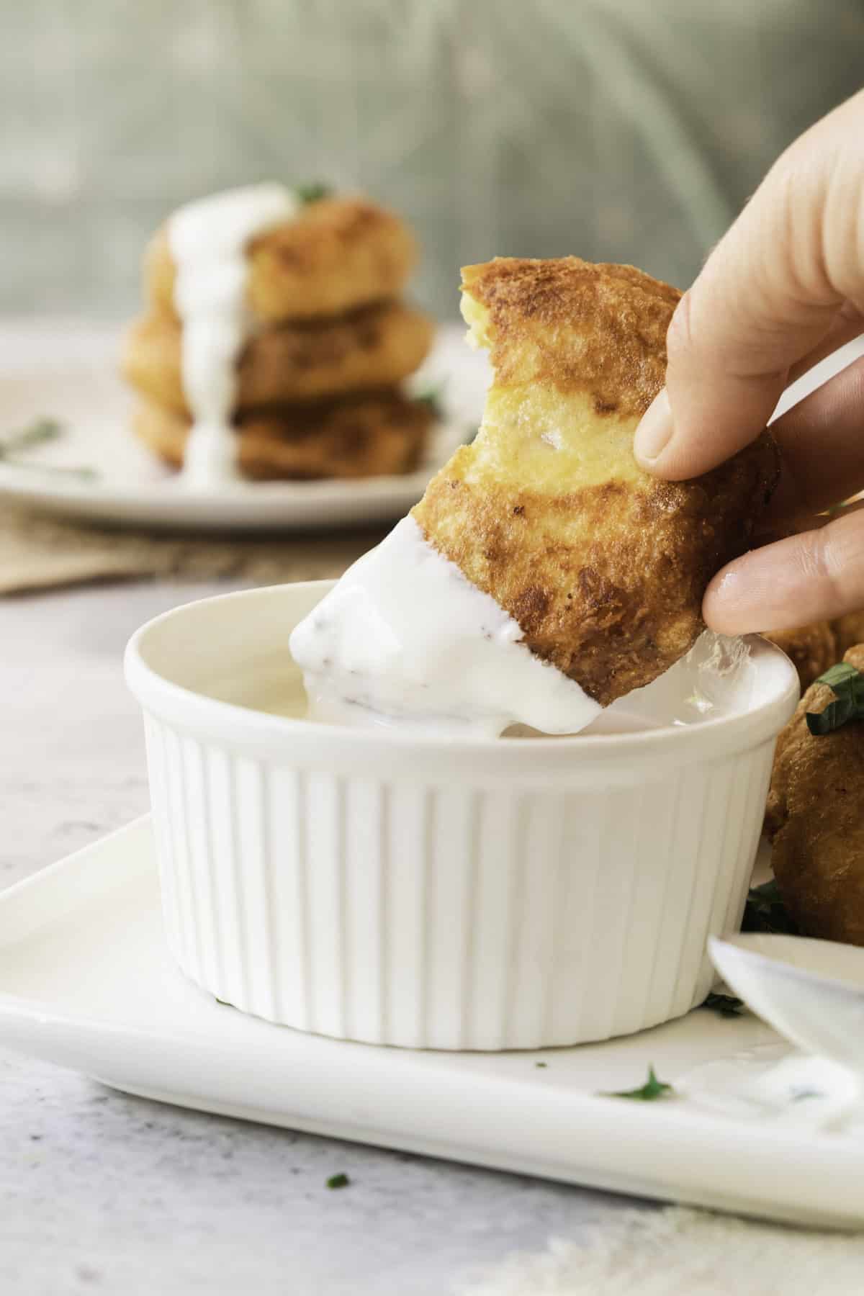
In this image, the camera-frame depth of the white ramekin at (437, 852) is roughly 0.302 m.
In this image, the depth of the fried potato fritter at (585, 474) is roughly 0.319 m.
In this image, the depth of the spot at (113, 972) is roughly 0.332 m.
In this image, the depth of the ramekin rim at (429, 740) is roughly 0.297 m.
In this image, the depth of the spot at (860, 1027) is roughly 0.289 m.
